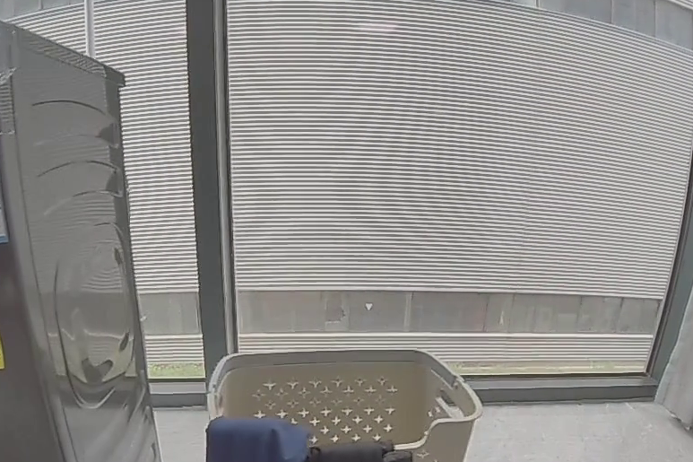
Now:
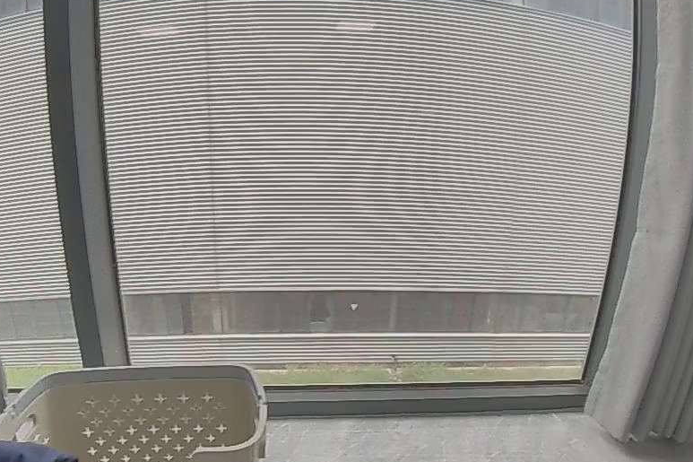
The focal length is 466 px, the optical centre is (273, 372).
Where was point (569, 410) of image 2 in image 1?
[639, 399]
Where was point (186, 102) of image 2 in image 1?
[312, 99]
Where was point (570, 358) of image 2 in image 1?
[634, 352]
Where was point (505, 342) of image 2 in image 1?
[583, 336]
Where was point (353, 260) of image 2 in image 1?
[458, 257]
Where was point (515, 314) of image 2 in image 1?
[593, 310]
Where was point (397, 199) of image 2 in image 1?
[500, 202]
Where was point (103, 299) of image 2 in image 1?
[226, 288]
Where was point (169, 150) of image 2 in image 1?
[293, 144]
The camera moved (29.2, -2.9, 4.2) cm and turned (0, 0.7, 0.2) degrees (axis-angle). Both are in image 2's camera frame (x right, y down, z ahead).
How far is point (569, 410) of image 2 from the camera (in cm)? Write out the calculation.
Same point in image 1: (639, 399)
Lens distortion: too large to triangulate
Depth ≈ 128.4 cm
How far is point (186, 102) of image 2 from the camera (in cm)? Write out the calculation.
Same point in image 1: (312, 99)
Lens distortion: too large to triangulate
Depth ≈ 102.5 cm
